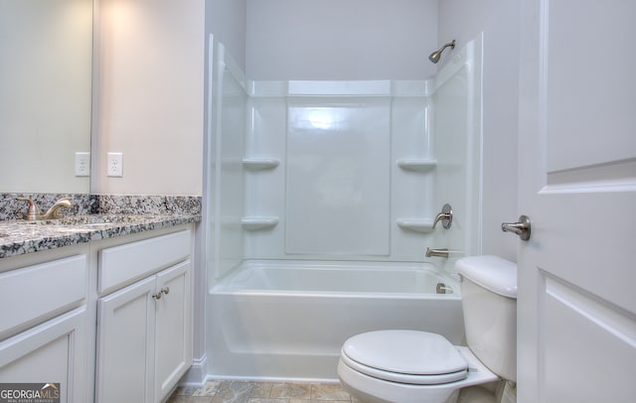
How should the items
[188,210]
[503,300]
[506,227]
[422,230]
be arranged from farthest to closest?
[422,230], [188,210], [503,300], [506,227]

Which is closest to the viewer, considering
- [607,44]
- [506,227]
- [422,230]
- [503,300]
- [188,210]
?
[607,44]

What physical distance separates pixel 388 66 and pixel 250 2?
114 centimetres

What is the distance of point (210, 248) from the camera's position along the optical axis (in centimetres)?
158

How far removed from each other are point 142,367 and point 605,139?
1419mm

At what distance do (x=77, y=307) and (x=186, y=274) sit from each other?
0.62 meters

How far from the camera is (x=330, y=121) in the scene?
2285 millimetres

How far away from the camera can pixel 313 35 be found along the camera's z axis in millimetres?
2297

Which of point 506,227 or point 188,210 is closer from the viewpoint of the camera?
point 506,227

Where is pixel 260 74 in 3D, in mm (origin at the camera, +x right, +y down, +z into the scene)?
(-433, -961, 2311)

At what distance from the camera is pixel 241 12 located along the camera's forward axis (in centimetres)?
216

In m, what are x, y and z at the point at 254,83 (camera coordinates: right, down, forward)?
(-0.47, -0.88, 2.29)

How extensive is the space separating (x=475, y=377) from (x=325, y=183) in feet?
5.07

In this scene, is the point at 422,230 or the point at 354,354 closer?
the point at 354,354

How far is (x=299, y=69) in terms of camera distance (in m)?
2.30

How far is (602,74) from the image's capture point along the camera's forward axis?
1.62 feet

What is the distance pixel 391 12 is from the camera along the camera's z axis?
2.28m

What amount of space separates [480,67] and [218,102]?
54.0 inches

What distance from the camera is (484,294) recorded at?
3.39 feet

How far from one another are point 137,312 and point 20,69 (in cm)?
108

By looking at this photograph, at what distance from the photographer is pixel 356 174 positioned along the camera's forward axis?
2279mm

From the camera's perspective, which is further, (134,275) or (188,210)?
(188,210)

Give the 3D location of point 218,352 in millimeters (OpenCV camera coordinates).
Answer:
(-518, 786, 1581)
